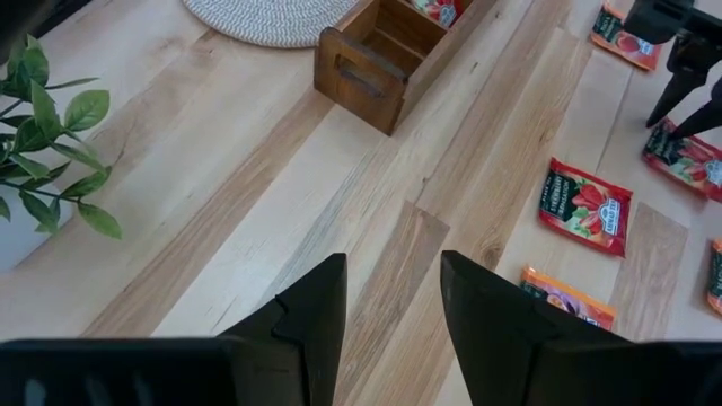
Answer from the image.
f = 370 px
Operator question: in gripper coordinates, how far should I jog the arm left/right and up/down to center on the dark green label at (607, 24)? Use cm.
25cm to the right; 11cm up

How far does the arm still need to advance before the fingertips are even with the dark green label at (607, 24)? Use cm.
33cm

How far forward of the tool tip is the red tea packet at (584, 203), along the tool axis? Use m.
0.19m

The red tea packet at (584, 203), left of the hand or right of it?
Right

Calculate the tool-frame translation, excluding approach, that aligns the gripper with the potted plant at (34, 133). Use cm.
17cm to the left; 3cm up

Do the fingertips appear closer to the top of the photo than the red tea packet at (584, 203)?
No

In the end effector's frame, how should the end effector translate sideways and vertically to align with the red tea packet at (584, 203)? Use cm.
17cm to the right; 4cm down

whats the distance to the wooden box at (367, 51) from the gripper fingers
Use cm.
19cm

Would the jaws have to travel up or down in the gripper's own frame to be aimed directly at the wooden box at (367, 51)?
Up

